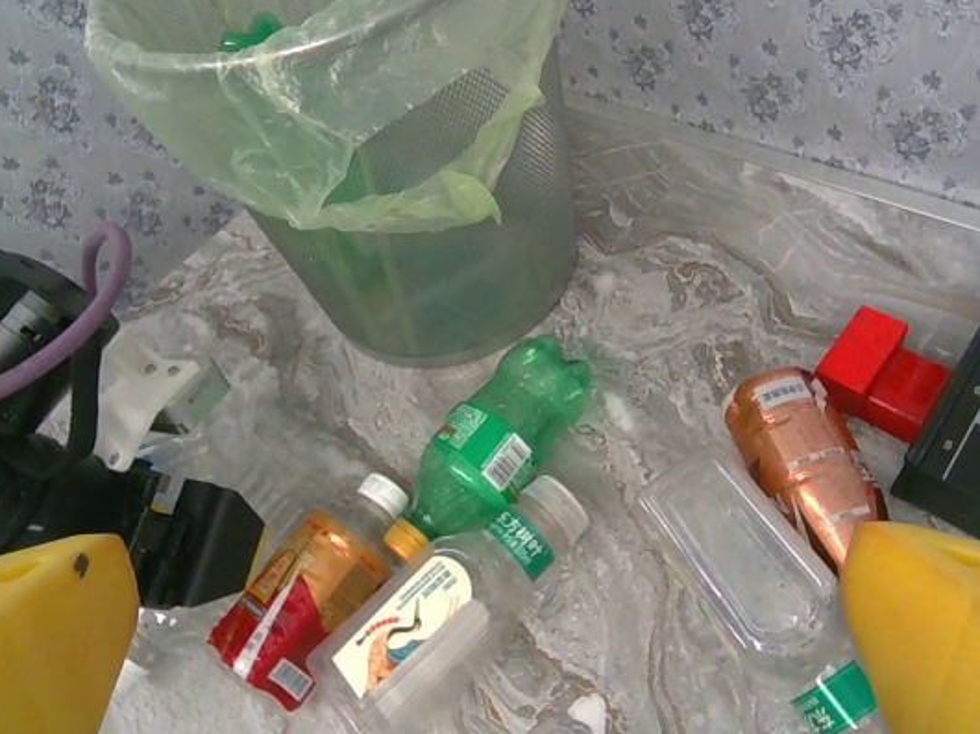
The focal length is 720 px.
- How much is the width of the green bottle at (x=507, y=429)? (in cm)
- 6.2 cm
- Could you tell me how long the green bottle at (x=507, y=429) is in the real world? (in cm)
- 13.9 cm
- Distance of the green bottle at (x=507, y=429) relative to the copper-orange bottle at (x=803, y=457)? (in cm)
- 16.1 cm
